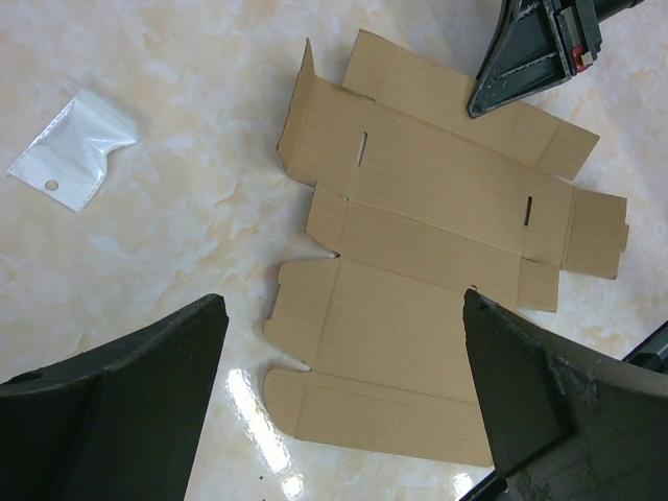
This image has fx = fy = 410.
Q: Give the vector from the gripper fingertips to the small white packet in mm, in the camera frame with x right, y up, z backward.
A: -186, 78, -122
